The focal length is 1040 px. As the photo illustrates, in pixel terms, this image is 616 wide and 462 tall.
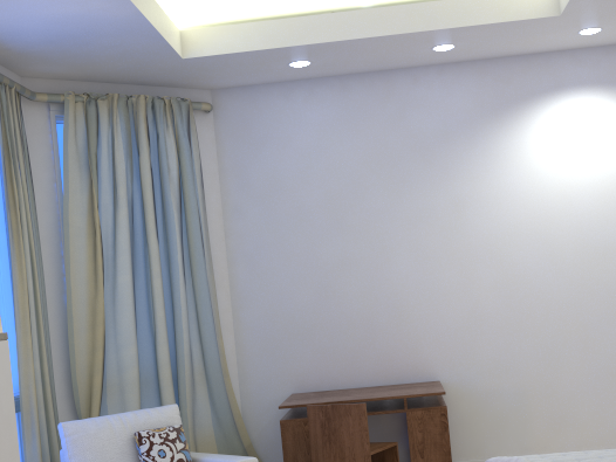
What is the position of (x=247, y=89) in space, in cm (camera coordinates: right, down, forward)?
(-37, -86, 643)

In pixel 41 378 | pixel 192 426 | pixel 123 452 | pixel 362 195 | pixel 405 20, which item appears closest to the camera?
pixel 123 452

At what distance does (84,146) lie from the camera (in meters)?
5.79

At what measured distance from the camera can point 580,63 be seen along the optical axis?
6272 mm

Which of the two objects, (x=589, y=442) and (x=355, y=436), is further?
(x=589, y=442)

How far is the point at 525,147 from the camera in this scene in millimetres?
6269

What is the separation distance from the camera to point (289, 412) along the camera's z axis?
5.91 meters

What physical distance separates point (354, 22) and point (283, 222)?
1373mm

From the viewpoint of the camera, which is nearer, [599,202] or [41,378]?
[41,378]

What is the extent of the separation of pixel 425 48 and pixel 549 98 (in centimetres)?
90

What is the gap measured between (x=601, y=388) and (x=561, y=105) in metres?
1.71

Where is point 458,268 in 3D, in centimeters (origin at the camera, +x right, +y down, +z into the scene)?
(91, 23, 625)

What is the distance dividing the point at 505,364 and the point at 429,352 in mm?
462

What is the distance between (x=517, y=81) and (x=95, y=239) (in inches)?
105

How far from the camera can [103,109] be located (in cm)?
586

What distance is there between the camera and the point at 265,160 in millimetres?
6395

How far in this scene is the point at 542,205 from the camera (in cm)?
624

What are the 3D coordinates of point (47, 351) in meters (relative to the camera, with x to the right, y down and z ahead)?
(-1.33, 0.62, 5.28)

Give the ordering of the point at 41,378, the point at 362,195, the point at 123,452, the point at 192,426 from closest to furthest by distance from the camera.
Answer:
the point at 123,452 < the point at 41,378 < the point at 192,426 < the point at 362,195

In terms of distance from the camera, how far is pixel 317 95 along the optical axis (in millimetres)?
6392

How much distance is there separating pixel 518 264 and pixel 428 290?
56 cm

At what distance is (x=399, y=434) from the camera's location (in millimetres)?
6221
